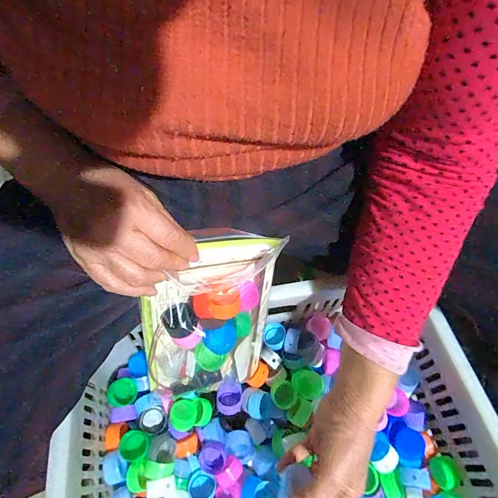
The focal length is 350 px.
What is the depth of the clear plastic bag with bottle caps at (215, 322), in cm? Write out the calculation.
Opposite edges: (208, 229), (208, 391)
Actual size: about 16.9 cm
Size in the image = 391 - 229 = 162 px
Depth = focal length * actual size / size in the image = 350 * 16.9 / 162 = 36.5 cm
